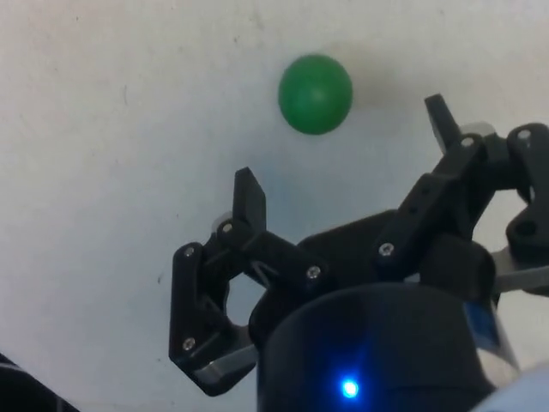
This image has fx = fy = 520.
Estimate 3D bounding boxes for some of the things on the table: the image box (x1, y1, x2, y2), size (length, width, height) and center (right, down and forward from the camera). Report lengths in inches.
green ball: [278, 55, 353, 135], [1.5, 1.4, 1.6], [0.9, -2.7, 11.7] in

